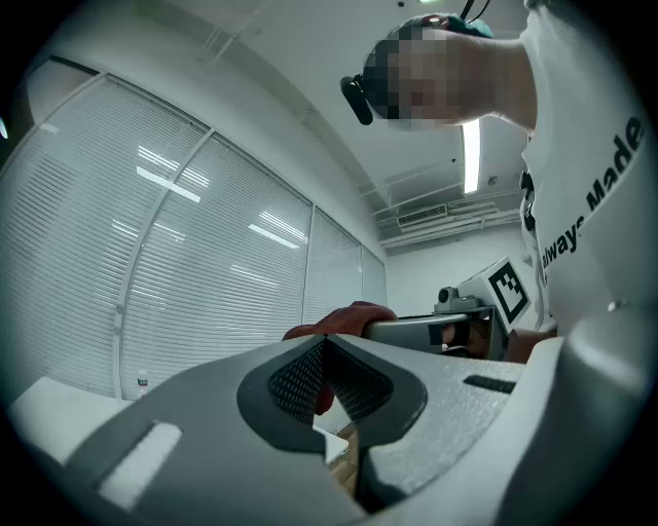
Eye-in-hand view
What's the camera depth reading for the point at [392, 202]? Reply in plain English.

Estimated at 9.2 feet.

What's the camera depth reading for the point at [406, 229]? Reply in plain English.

Estimated at 9.1 feet.

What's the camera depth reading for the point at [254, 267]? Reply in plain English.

Estimated at 3.1 feet.

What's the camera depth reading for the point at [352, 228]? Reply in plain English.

Estimated at 7.1 feet.

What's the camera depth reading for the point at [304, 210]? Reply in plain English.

Estimated at 4.7 feet.

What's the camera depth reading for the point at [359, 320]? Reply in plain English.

Estimated at 0.5 feet.

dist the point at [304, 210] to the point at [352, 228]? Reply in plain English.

Roughly 3.0 feet.

